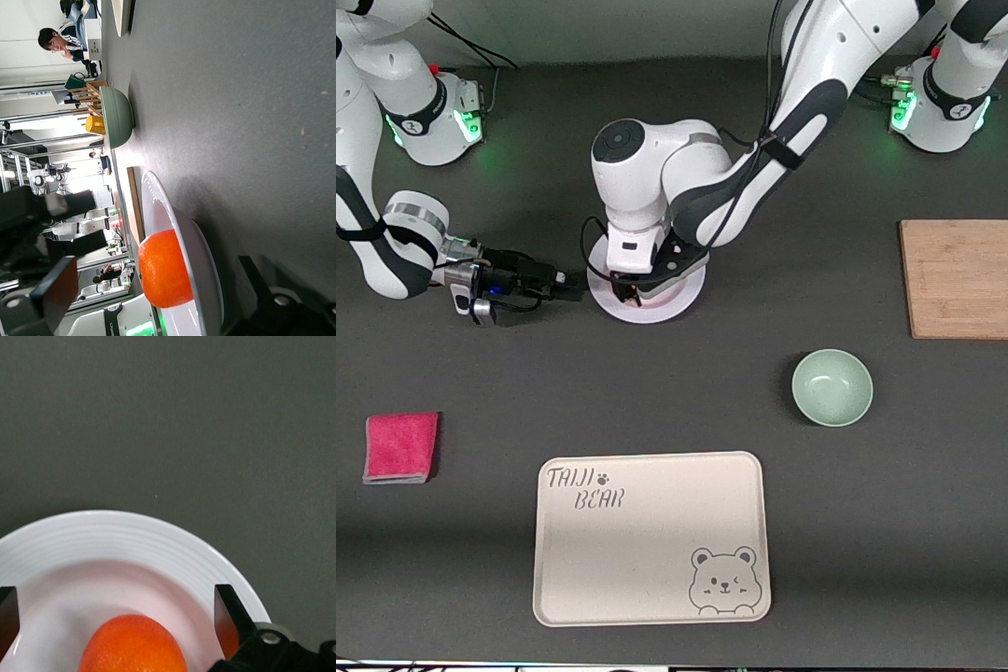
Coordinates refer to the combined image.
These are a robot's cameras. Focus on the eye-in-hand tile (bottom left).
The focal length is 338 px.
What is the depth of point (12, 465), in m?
0.234
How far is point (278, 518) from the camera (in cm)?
23.6
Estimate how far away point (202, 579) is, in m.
0.203
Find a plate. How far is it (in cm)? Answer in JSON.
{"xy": [111, 546], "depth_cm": 20.4}
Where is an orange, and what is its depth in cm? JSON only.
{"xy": [132, 654], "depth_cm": 17.2}
